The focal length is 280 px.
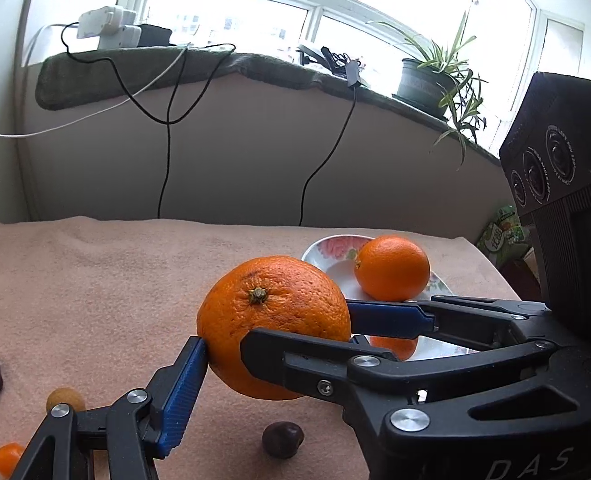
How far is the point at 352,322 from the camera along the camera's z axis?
14.3 centimetres

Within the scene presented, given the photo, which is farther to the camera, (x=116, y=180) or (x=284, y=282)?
(x=116, y=180)

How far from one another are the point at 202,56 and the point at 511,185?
372 millimetres

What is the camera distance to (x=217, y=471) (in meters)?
0.11

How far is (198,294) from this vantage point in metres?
0.21

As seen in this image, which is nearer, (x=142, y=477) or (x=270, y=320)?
(x=142, y=477)

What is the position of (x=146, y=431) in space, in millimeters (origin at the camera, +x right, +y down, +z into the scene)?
(-40, 51, 54)

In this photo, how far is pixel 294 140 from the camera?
1.354 feet

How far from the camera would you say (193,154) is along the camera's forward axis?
1.222 ft

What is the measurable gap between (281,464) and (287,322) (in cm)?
10.1

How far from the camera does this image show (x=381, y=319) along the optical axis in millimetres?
137

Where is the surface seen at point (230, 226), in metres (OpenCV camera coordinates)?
(-0.072, -0.015, 0.307)

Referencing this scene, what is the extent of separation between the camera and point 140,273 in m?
0.21

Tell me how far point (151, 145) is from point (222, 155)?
0.348 ft

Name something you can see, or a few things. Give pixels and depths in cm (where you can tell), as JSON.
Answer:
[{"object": "big orange", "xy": [274, 325]}, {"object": "potted plant", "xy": [429, 80], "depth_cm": 47.7}, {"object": "windowsill", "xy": [192, 71], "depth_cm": 30.7}, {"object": "floral plate", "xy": [329, 248], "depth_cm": 27.1}, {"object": "brown longan", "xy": [65, 400]}, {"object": "kumquat", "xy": [8, 458]}]

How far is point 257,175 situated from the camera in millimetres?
426

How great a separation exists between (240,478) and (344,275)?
0.20 meters

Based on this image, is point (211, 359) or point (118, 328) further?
point (118, 328)
